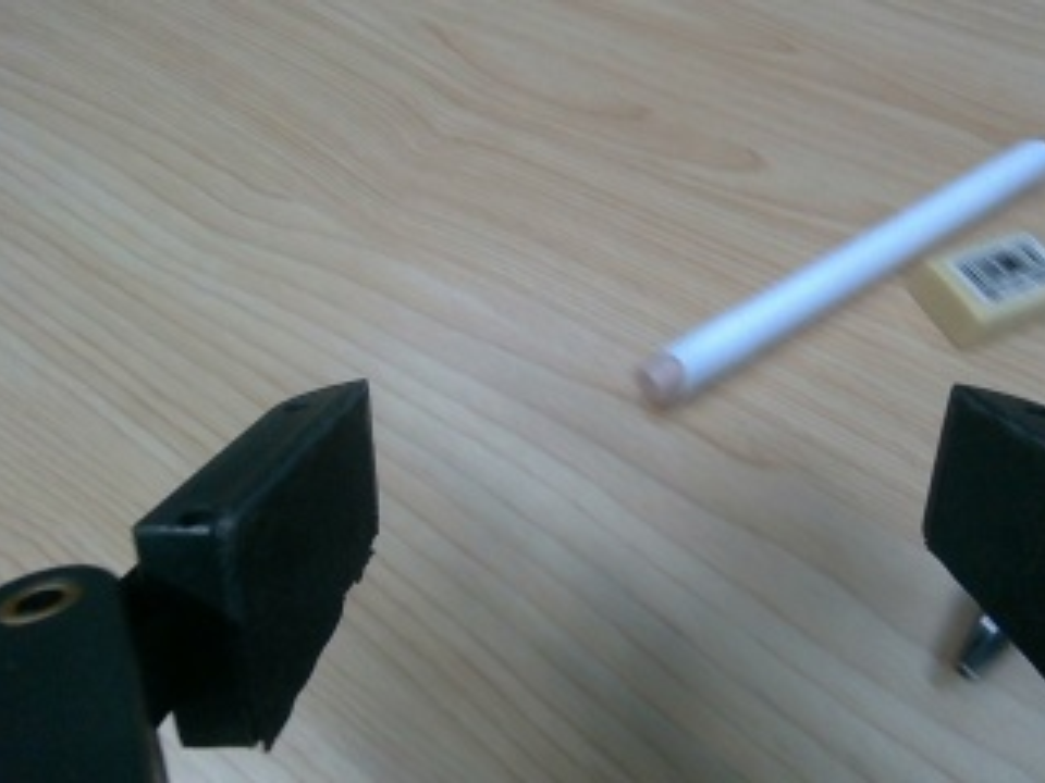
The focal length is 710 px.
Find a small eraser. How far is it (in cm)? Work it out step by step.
Position in the image: (987, 288)
Endpoints: (977, 246), (1010, 328)
Size in pixels = sqrt((1010 - 977)^2 + (328 - 246)^2) = 88 px
Physical size ≈ 2.3 cm
Distance = focal length * physical size / size in pixels = 710 * 2.3 / 88 = 18.6 cm
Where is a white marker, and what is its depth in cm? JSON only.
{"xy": [723, 344], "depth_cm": 16.7}
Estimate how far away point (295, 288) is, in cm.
19.2
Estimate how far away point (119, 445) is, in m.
0.165
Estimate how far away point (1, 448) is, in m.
0.165
